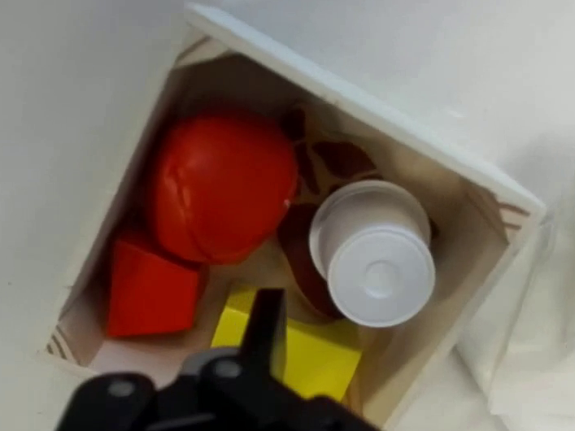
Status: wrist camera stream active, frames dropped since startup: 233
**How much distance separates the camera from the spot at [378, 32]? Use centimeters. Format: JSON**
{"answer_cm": 24.2}

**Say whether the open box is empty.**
No, it isn't empty.

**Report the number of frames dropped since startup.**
233 frames

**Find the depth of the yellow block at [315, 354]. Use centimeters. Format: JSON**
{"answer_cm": 23.7}

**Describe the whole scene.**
An open, light-colored box sits at an angle on a white surface, with a rounded red object, a red block, a yellow block and a white cylindrical item inside. Dark gripper parts reach in from the bottom edge, and some pale, crinkled material lies off to the right.

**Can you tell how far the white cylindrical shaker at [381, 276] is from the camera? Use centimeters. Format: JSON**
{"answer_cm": 20.0}

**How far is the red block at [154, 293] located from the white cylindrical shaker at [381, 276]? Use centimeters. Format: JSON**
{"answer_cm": 8.9}

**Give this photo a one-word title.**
Assortment

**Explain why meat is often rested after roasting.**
Resting lets the juices settle back through the meat so that less runs out when it is carved.

